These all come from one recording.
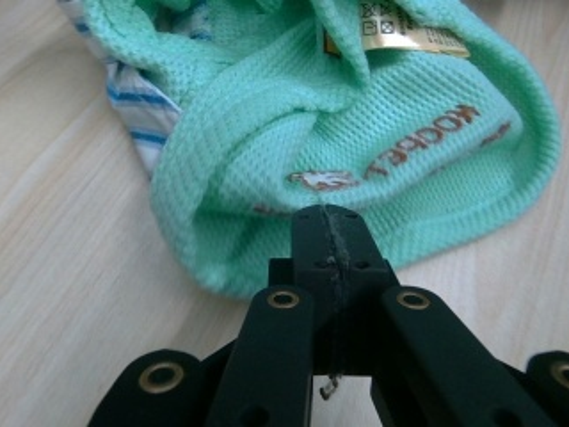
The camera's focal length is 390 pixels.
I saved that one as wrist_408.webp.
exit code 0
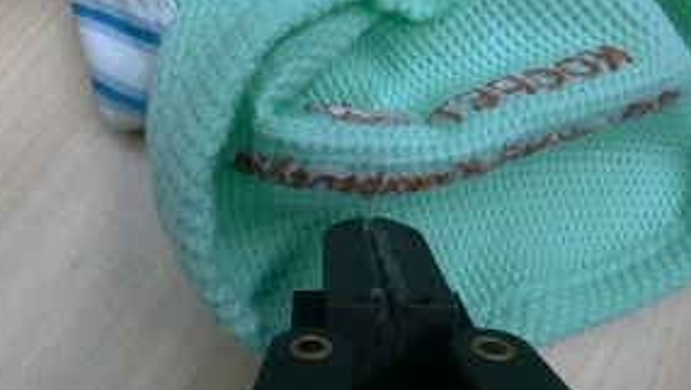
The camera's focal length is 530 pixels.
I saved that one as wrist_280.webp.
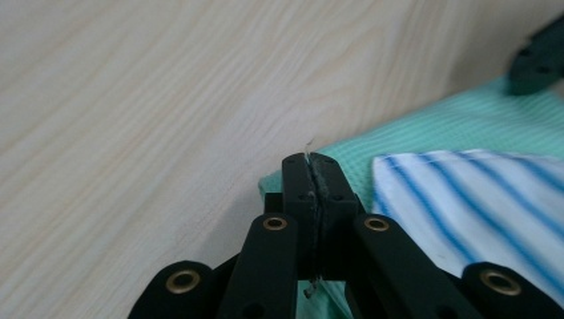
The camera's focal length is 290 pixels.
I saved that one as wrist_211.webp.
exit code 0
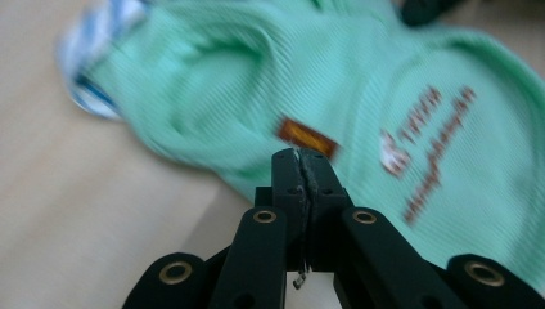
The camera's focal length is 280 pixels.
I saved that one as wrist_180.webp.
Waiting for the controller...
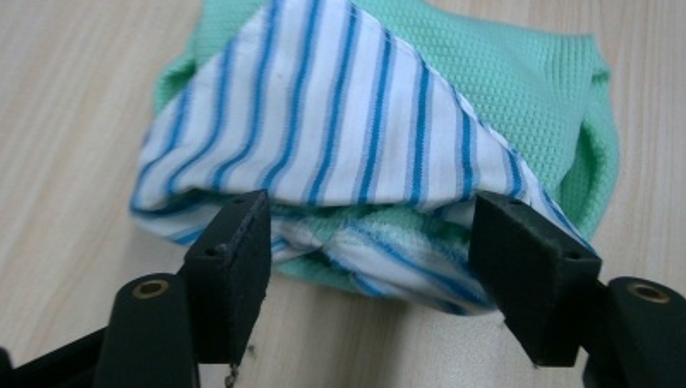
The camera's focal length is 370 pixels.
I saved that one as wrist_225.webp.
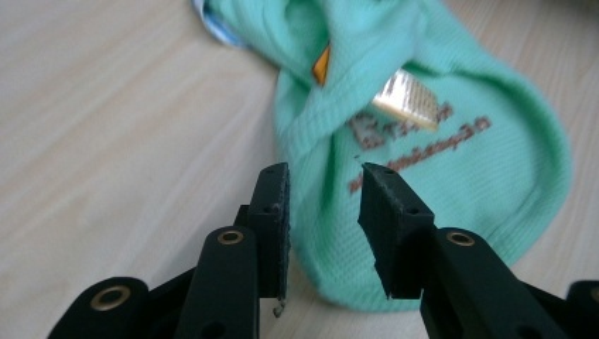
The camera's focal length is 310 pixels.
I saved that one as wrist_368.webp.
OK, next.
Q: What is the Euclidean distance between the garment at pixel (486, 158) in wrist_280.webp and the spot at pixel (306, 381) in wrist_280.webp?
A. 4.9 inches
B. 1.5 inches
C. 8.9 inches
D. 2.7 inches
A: D. 2.7 inches
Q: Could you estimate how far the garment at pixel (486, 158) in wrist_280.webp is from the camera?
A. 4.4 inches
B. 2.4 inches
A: A. 4.4 inches
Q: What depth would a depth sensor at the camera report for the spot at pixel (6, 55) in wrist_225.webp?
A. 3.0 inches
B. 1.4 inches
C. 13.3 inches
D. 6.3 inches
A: D. 6.3 inches
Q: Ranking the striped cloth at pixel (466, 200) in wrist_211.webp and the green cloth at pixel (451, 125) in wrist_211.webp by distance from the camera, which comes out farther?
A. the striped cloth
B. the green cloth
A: B. the green cloth
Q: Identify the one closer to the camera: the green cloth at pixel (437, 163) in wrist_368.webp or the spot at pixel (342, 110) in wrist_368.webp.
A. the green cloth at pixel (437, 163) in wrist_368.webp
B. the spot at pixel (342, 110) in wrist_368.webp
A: B. the spot at pixel (342, 110) in wrist_368.webp
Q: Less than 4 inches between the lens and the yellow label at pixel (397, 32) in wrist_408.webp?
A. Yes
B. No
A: B. No
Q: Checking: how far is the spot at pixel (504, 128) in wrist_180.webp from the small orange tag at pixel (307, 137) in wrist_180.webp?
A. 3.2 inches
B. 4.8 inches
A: B. 4.8 inches
